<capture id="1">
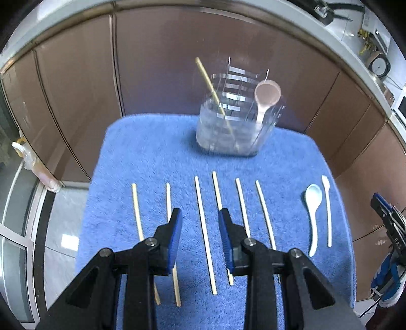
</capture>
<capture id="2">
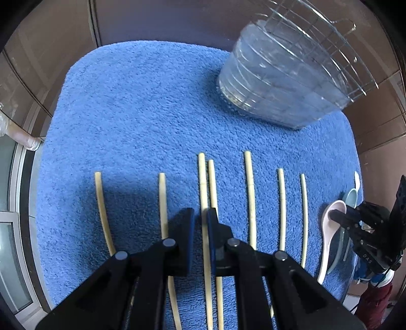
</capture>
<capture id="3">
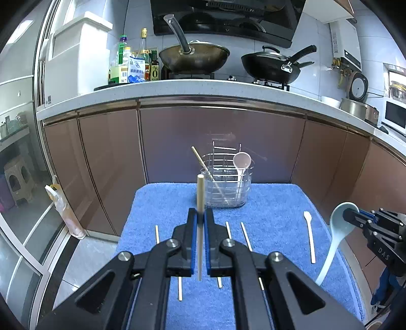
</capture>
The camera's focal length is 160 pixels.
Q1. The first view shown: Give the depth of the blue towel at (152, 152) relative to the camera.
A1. It's roughly 29.5 cm from the lens.

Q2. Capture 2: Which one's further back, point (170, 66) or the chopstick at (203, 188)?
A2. The more distant is point (170, 66).

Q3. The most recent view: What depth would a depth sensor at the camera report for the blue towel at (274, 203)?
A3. The blue towel at (274, 203) sits about 45.8 cm away.

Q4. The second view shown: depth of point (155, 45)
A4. Roughly 16.1 cm.

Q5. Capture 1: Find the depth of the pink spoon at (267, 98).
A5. Roughly 24.8 cm from the viewpoint.

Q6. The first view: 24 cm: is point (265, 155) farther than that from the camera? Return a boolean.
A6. true

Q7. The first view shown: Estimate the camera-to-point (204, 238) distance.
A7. Looks like 21.6 cm.

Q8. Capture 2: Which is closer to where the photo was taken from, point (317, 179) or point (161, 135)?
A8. Point (161, 135) is nearer.

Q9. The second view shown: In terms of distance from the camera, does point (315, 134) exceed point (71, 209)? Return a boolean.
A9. true

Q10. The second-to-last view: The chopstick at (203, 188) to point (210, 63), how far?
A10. Estimated: 16.3 cm.

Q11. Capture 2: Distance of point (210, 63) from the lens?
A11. Around 17.3 cm.

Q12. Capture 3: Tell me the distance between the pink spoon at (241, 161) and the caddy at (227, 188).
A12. Looks like 8.4 cm.

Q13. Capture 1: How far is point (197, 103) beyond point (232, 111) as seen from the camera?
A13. Something like 11.4 cm.

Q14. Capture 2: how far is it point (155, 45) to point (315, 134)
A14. That's roughly 27.8 cm.

